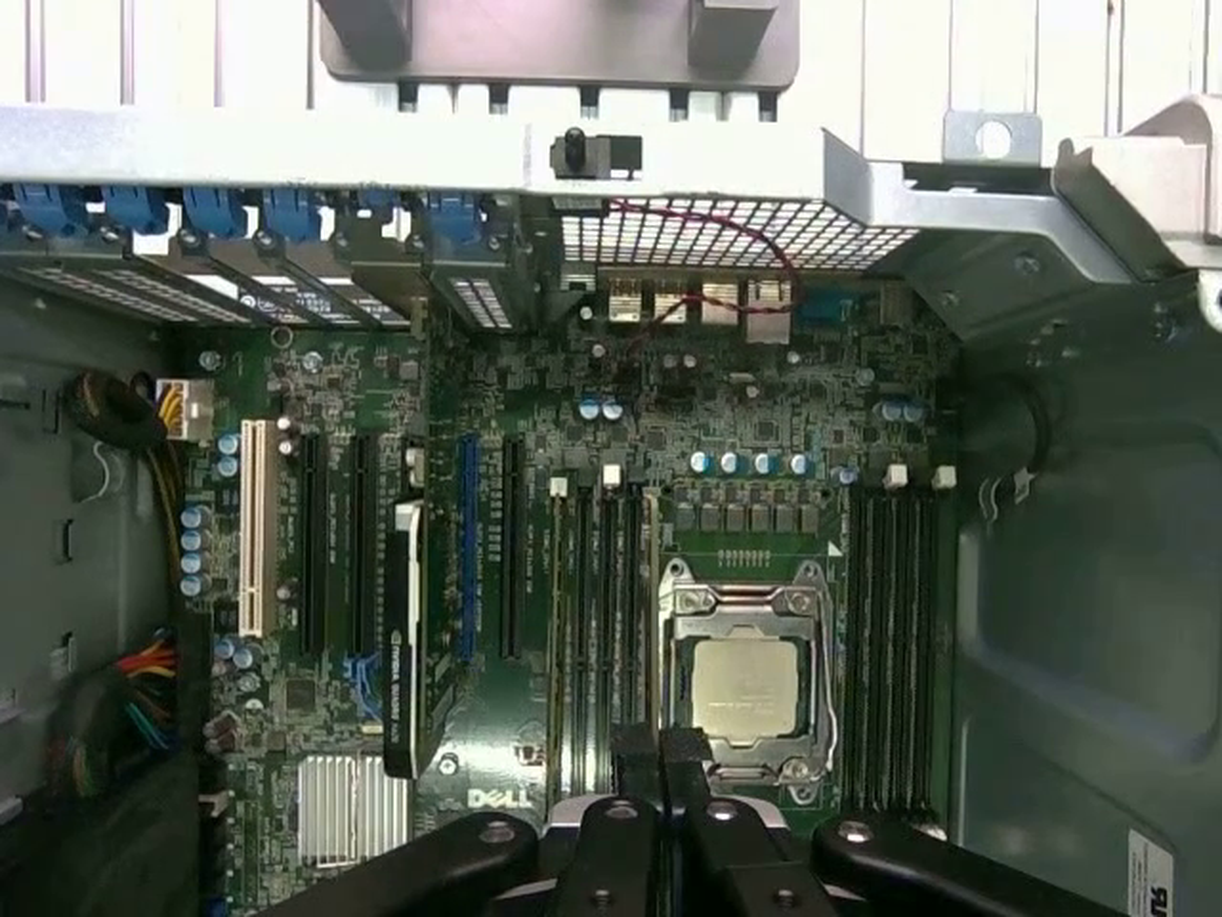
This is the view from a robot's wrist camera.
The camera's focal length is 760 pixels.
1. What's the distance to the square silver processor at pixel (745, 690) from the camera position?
Estimated at 12.2 in.
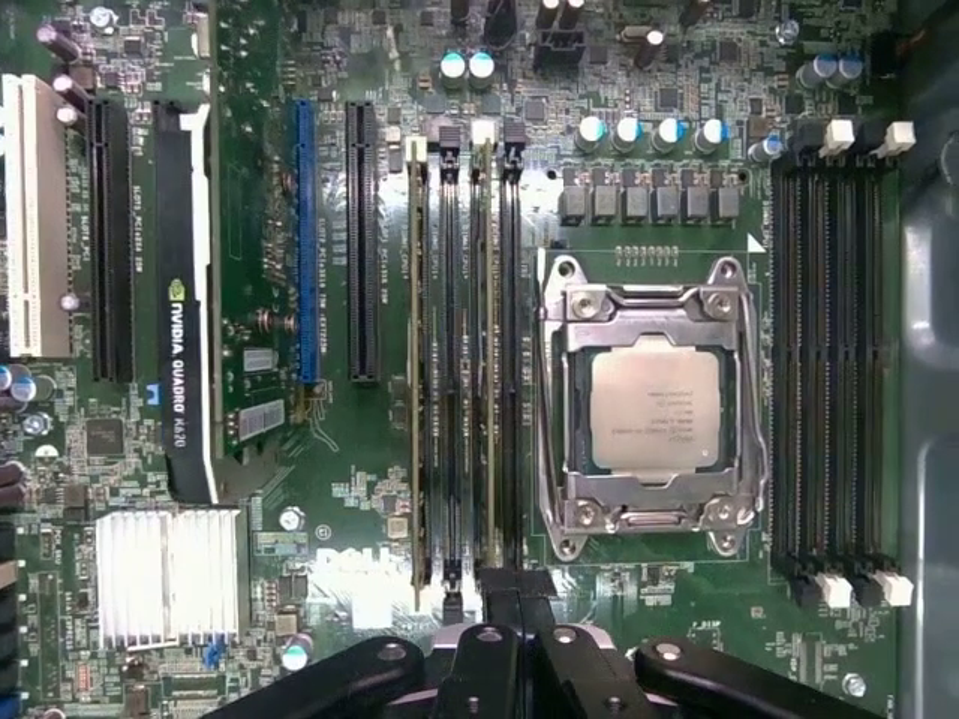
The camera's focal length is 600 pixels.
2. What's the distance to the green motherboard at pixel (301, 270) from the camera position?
Estimated at 7.4 in.
